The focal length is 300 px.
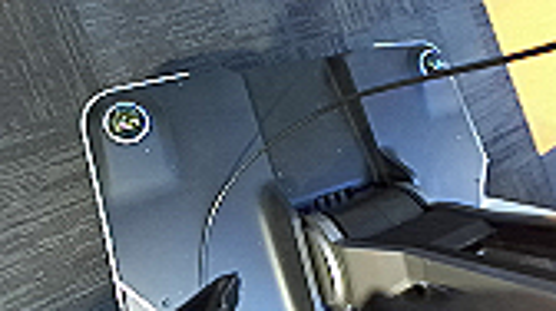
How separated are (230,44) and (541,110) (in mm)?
1088

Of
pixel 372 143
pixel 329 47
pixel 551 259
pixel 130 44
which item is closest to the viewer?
pixel 551 259

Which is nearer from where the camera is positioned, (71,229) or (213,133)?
(213,133)

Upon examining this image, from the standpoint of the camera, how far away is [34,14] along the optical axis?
596 mm

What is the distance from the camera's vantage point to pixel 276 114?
0.497 m

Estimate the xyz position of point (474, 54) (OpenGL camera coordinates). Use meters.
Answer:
(0.683, 0.372, -1.004)

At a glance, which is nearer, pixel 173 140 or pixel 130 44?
pixel 173 140

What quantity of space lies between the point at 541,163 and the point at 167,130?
1310mm

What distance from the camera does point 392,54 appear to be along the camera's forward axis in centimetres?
54.9

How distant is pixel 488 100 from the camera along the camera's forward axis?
3.337ft

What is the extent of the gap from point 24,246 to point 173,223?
0.397 m

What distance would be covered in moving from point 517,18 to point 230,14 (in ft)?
3.608

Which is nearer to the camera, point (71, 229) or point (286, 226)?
point (286, 226)

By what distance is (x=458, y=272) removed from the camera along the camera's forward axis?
0.212m

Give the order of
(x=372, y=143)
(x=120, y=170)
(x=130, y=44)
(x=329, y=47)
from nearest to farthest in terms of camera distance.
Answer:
(x=120, y=170) < (x=372, y=143) < (x=130, y=44) < (x=329, y=47)

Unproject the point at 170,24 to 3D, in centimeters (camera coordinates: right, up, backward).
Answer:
(-24.0, 32.2, -68.4)

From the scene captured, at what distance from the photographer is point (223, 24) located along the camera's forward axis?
0.726m

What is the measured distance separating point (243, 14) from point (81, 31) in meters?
0.365

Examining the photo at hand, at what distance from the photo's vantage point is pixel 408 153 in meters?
0.513

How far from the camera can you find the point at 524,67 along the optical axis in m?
1.037

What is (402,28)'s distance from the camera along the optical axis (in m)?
0.916

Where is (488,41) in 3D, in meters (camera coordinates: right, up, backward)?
(0.747, 0.428, -1.029)

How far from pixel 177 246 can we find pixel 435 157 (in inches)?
17.87
